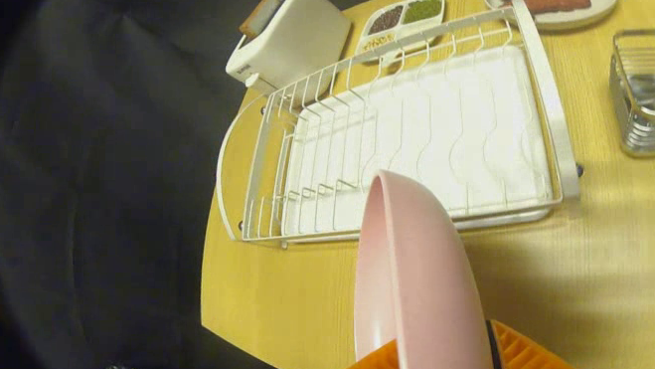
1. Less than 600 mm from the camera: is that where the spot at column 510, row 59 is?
Yep
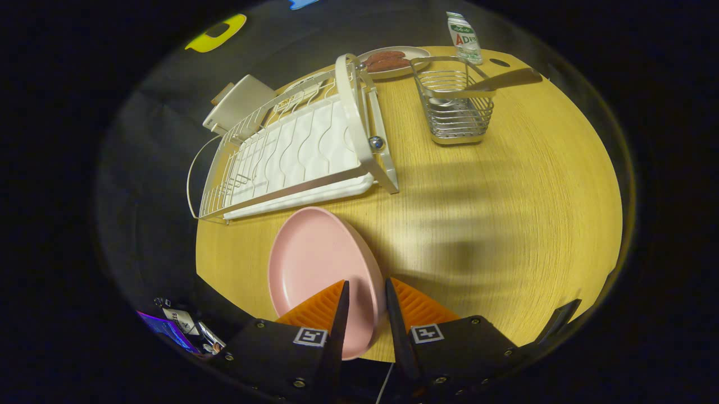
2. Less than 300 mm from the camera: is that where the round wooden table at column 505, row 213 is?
Yep
